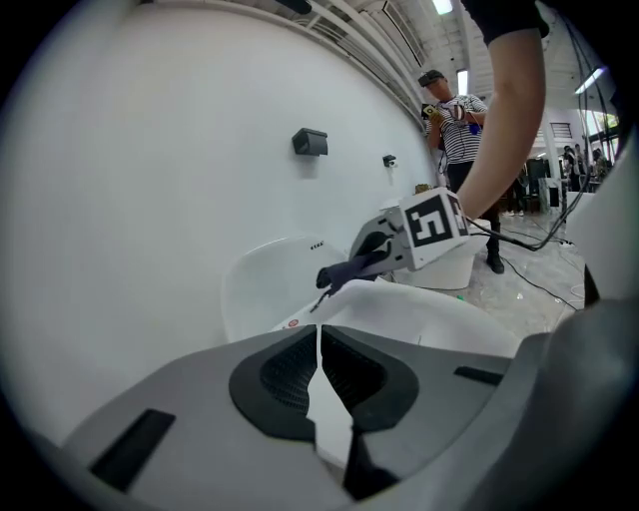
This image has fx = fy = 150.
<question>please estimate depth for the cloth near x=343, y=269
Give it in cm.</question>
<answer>25.6 centimeters from the camera.</answer>
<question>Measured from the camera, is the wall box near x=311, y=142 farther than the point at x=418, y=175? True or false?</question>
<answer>False.</answer>
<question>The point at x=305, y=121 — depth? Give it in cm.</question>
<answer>68.8 centimeters or so.</answer>
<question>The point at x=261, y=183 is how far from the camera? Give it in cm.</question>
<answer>I'd say 58.3 centimeters.</answer>
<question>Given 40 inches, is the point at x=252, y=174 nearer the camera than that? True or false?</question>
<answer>True.</answer>
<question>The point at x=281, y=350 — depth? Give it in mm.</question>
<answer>About 70 millimeters from the camera.</answer>
